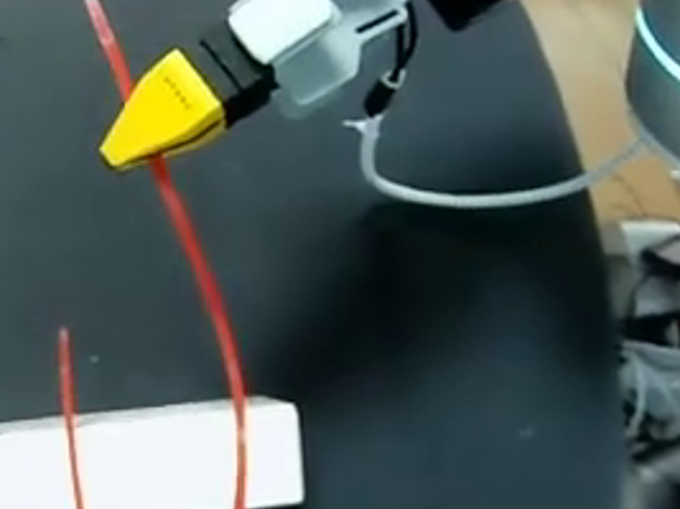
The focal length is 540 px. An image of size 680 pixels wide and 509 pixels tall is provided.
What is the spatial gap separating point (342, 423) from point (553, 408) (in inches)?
8.94

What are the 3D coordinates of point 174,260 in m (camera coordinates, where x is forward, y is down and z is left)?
(0.424, 0.003, 0.133)

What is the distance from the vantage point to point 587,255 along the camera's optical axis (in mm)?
552

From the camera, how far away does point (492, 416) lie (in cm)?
47.8

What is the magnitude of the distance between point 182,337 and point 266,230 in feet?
0.373

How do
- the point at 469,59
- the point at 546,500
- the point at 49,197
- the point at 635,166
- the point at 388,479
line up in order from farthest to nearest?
the point at 635,166 → the point at 469,59 → the point at 546,500 → the point at 388,479 → the point at 49,197

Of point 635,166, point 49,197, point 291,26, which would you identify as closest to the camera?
point 291,26

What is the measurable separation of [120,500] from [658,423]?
138.5 cm

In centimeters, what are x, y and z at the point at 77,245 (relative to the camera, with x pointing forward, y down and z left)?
(40.4, -1.3, 21.0)

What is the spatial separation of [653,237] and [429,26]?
37.20 inches

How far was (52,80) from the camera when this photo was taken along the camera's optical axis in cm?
42.9

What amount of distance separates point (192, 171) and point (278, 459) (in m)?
0.254

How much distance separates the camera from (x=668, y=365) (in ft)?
3.675

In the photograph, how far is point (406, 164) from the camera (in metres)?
0.505

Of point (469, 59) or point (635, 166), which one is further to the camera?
point (635, 166)

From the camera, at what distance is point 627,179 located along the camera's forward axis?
5.534ft

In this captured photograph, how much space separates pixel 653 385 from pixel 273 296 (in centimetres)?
109.5

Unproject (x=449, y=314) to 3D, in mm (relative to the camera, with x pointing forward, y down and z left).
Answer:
(485, 51, -100)

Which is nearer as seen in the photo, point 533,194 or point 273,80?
point 273,80

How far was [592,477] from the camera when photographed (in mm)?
502

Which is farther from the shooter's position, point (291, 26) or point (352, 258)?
point (352, 258)

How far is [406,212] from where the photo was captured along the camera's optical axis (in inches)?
19.42

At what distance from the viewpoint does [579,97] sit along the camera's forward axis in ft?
5.605
